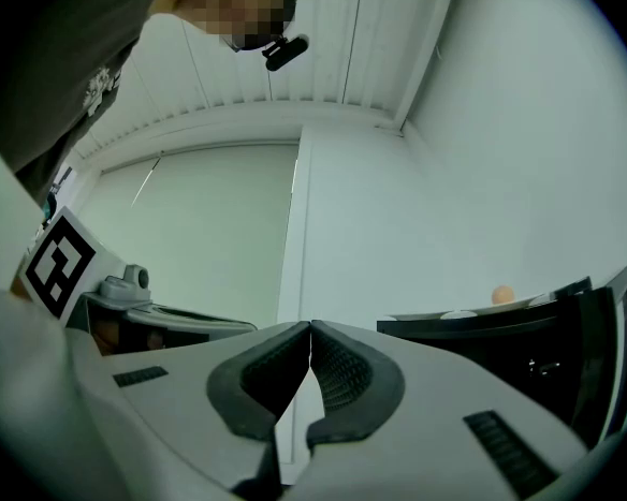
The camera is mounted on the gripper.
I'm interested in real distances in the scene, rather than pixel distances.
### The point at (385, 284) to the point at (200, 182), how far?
Straight-line distance, the point at (385, 284) to the point at (200, 182): 5.4 feet.

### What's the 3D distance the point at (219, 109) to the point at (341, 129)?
A straight line from the point at (219, 109) to the point at (341, 129) would be 4.2 feet long.

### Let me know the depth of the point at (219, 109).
The point at (219, 109) sits 4.0 feet from the camera.

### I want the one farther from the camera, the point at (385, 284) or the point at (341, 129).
Comparing how far the point at (385, 284) and the point at (341, 129) are from the camera, the farther is the point at (341, 129).

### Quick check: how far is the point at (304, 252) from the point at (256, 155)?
The point at (304, 252) and the point at (256, 155) are 3.8 feet apart.

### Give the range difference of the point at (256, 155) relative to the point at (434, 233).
Relative to the point at (434, 233), the point at (256, 155) is further back by 1.5 feet.

